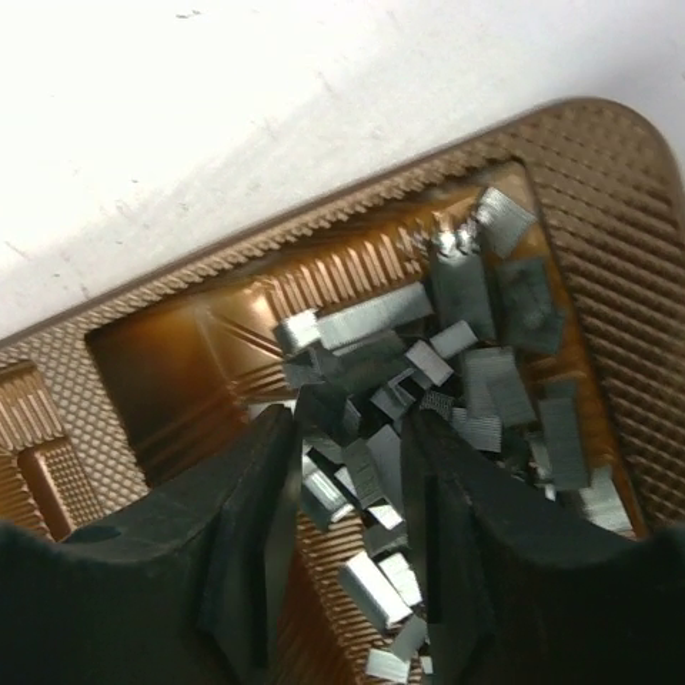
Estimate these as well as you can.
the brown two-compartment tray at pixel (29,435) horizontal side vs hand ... Left.
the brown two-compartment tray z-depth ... 20.0cm.
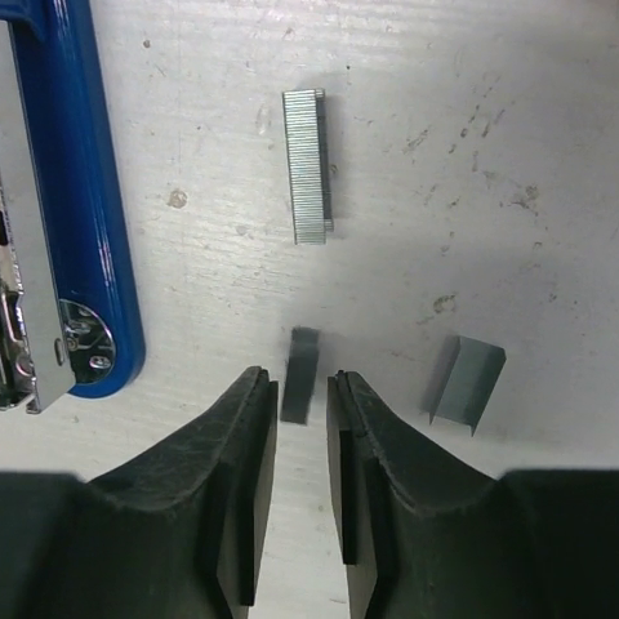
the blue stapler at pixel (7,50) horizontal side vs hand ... Left.
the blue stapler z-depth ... 12.4cm.
